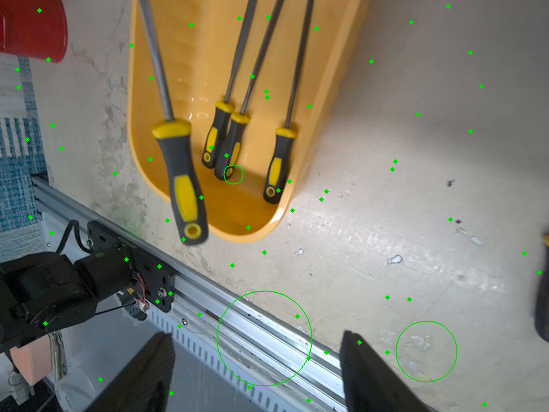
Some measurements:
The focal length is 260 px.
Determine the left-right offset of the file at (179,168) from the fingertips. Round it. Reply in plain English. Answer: My estimate is 4 centimeters to the left.
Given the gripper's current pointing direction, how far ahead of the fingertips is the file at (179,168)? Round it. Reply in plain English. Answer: Something like 5 centimeters.
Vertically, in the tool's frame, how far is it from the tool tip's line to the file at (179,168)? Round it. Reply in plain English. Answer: You need 5 centimeters up.
